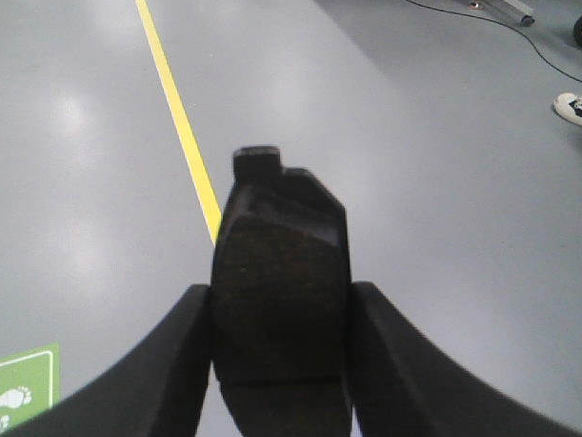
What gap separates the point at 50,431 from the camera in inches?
2.67

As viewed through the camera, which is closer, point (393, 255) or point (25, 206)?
point (393, 255)

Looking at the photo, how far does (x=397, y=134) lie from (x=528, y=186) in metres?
0.511

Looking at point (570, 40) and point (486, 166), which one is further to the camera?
point (570, 40)

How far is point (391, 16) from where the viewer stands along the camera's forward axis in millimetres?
2696

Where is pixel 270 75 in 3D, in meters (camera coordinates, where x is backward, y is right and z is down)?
(-2.198, -0.096, -0.675)

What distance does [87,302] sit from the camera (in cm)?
130.6

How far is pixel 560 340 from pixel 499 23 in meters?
2.018

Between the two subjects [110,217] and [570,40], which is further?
[570,40]

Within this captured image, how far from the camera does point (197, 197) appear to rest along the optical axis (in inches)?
62.98

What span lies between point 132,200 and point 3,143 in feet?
2.133

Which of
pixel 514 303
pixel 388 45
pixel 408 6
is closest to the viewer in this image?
pixel 514 303

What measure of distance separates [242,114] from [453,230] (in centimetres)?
97.5

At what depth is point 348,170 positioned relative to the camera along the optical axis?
1.727 m

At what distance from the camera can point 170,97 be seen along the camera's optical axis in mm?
2040

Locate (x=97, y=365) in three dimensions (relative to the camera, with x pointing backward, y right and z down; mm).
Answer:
(-1174, -476, 362)

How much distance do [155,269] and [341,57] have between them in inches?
59.03

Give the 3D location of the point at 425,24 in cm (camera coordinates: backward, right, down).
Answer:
(-262.5, 75.3, -109.1)

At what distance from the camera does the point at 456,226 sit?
1548mm

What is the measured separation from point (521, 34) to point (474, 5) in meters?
0.400

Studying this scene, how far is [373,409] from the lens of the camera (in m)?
0.100

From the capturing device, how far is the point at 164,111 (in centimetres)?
196.3

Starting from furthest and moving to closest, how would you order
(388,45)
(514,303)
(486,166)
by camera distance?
(388,45) > (486,166) > (514,303)
